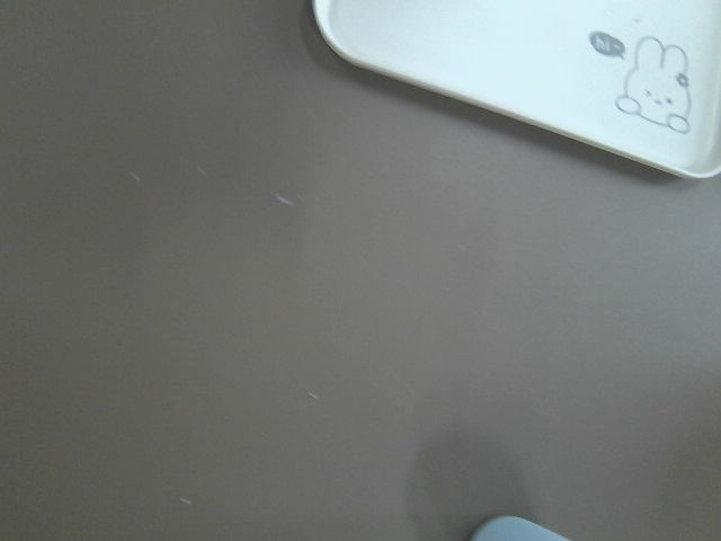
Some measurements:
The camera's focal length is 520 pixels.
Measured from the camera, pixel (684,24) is 38.7 centimetres away.
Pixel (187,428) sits 30.3 centimetres from the camera.
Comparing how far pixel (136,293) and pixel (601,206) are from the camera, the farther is pixel (601,206).
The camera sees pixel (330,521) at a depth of 31.4 centimetres.
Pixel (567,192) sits 36.0 centimetres from the camera.
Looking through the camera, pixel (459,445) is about 33.1 centimetres away.
